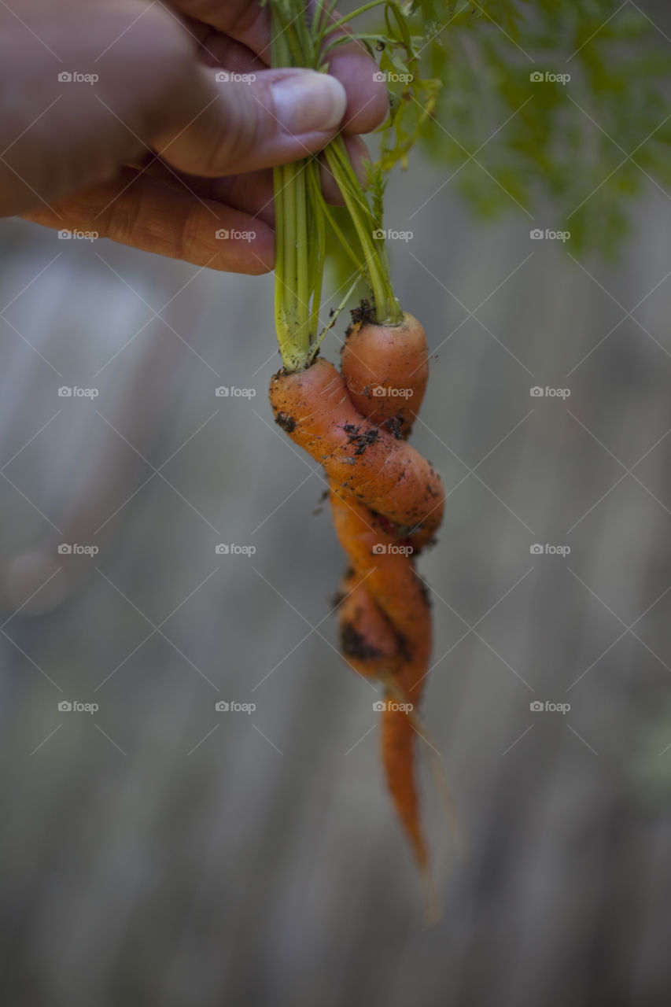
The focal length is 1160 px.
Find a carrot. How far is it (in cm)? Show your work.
Pixel: (375, 525)
Endpoints: (355, 327), (423, 875)
Size in the image = √((423 - 355)² + (875 - 327)²) = 552 px
Physical size ≈ 11.0 cm
Depth = focal length · physical size / size in the image = 1160 · 11.0 / 552 = 23.1 cm
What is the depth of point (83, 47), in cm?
18.2
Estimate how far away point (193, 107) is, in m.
0.188
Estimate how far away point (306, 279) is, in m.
0.207
